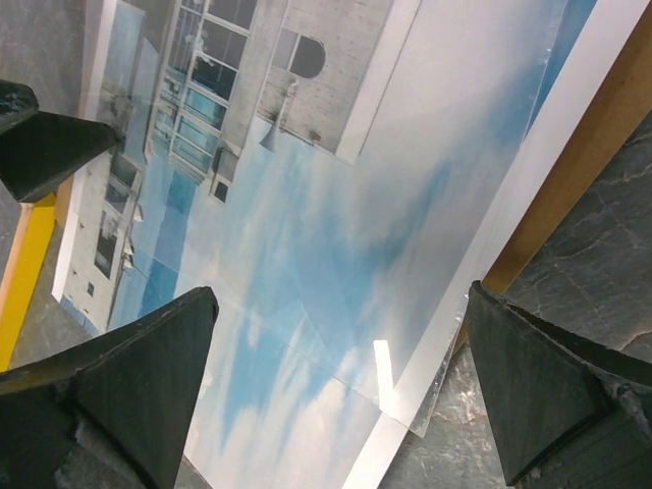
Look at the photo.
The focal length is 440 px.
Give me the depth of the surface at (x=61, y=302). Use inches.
Estimated at 14.7 in.
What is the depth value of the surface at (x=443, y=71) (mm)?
About 161 mm.
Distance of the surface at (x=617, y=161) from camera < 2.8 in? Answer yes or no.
No.
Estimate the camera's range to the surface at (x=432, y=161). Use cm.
I'd estimate 16.7 cm.
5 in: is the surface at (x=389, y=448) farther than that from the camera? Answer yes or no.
Yes.
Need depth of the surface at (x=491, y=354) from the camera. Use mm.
121 mm or so.
